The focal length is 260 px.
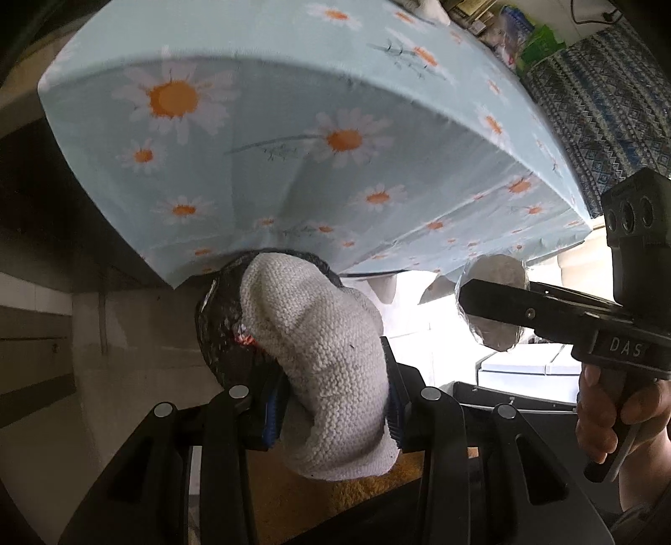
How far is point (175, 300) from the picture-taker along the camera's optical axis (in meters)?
0.75

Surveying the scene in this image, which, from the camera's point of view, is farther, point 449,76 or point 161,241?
point 161,241

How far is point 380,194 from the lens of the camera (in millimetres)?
231

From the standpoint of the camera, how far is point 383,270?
64.0 centimetres

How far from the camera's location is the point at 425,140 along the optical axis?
0.15m

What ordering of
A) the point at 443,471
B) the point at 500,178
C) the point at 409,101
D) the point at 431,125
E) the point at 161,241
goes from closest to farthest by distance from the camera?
the point at 443,471, the point at 409,101, the point at 431,125, the point at 500,178, the point at 161,241

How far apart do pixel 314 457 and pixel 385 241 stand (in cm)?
35.0

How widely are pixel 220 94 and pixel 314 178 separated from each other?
10.9 cm

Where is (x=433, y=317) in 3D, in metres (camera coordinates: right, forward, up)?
(0.495, 1.261, -0.192)

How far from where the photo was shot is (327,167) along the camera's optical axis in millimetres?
179

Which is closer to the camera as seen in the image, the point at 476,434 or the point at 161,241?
the point at 476,434

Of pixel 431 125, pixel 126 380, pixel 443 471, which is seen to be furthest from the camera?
pixel 126 380

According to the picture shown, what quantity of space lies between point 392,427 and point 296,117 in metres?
0.15

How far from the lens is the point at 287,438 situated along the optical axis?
0.263ft

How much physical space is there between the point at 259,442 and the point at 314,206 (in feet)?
0.72

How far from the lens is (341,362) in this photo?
7.4 centimetres

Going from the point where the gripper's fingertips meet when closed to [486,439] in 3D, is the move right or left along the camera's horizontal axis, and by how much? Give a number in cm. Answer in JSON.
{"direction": "right", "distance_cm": 4.5}

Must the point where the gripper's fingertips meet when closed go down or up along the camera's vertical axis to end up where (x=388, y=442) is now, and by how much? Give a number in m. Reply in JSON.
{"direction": "down", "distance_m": 0.025}

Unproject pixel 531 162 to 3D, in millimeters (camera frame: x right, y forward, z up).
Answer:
(192, 181, 116)

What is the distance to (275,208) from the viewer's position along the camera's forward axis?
0.24 metres

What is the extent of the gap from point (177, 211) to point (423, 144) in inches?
8.36

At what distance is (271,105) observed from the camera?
0.11 metres

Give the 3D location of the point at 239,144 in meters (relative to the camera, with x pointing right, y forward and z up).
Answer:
(-0.059, 0.135, 0.083)

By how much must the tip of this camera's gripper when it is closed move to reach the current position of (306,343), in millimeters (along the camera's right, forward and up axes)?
(-9, -53, 15)

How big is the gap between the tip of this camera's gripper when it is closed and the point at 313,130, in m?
0.12

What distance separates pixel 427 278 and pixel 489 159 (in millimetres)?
1146

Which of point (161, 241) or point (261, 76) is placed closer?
point (261, 76)
